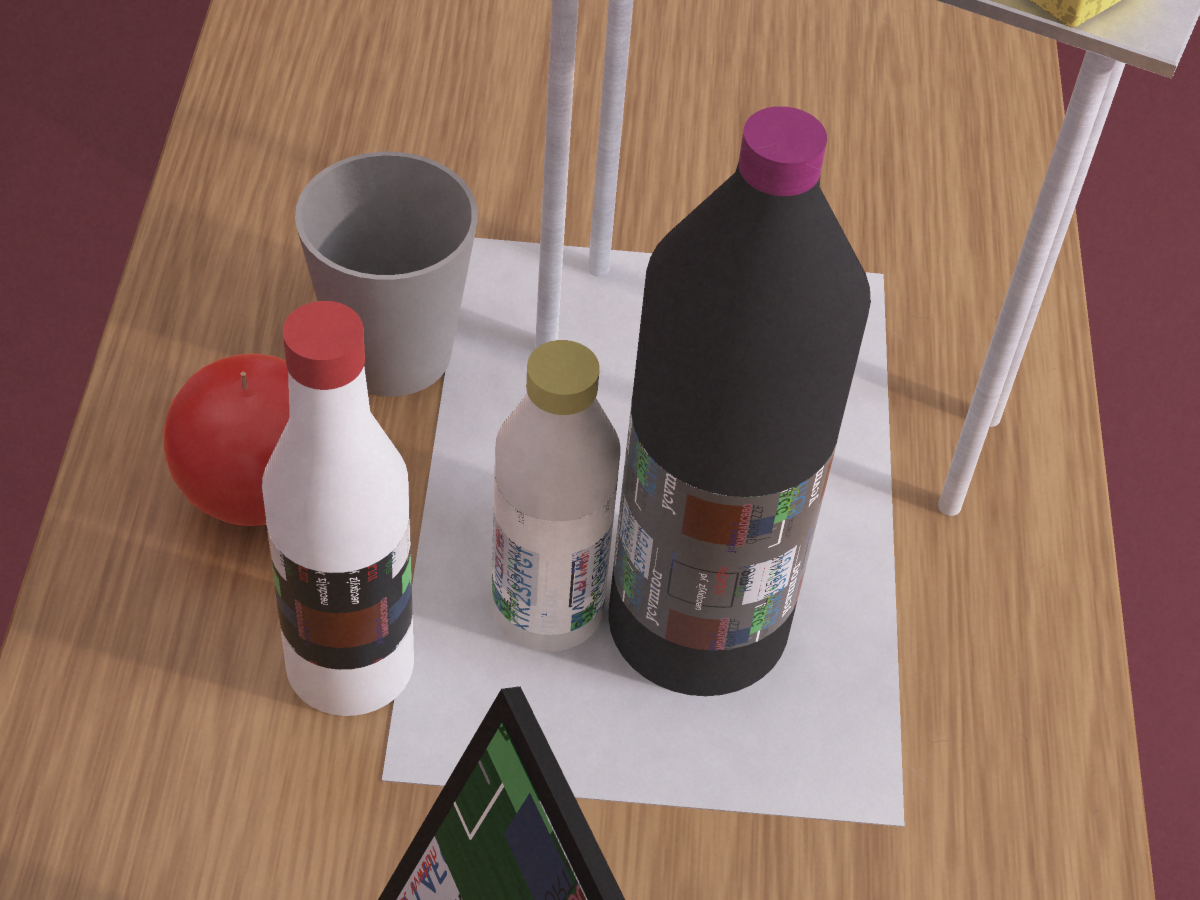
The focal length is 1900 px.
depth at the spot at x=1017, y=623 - 93 centimetres
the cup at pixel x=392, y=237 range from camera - 100 centimetres
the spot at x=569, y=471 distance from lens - 80 centimetres
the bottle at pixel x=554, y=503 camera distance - 81 centimetres
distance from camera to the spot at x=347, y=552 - 78 centimetres
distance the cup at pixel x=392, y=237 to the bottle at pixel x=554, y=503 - 25 centimetres
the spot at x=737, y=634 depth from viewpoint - 86 centimetres
